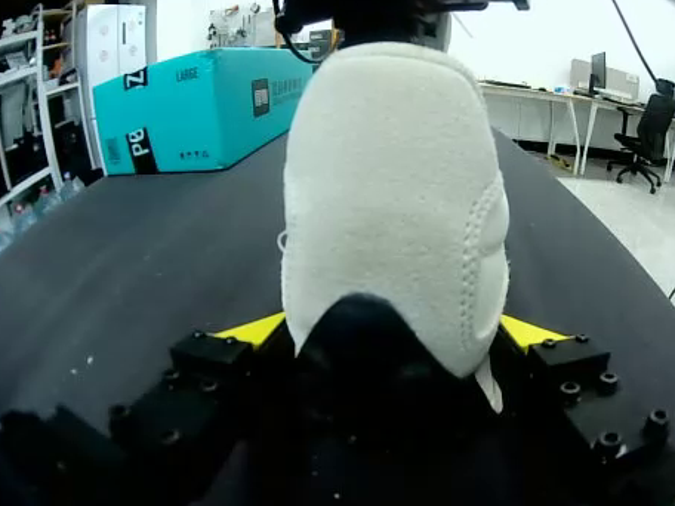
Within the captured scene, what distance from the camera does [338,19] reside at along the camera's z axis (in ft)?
0.428

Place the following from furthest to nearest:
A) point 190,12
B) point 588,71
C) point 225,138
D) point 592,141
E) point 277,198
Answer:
point 190,12 → point 592,141 → point 588,71 → point 225,138 → point 277,198

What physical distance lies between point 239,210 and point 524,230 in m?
0.245

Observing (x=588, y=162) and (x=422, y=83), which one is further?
(x=588, y=162)

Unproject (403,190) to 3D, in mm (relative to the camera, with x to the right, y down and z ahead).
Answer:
(15, -14, 67)

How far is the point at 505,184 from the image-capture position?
0.285m

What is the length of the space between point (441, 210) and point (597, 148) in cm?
378.8

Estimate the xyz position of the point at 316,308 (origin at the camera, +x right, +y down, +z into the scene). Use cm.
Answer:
(-0.6, 1.4, 7.7)

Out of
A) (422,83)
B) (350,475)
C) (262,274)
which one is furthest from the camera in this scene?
(262,274)

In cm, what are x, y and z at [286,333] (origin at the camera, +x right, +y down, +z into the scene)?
(-1.7, 2.6, 9.7)

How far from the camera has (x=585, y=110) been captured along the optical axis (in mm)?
2139

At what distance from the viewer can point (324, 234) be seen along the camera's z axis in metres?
0.074

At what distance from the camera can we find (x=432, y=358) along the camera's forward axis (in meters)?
0.071

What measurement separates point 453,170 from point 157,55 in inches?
146.34

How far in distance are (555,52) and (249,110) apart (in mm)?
3316

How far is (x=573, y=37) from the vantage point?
6.203ft

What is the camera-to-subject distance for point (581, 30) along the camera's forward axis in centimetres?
180.9

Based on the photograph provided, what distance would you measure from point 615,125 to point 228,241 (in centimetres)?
384.8

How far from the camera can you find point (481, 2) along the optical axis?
0.307 feet

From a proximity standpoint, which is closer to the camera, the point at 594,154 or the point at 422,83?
the point at 422,83

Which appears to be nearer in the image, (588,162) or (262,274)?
(262,274)

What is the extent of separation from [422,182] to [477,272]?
0.084ft

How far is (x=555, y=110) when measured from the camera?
243.3 centimetres
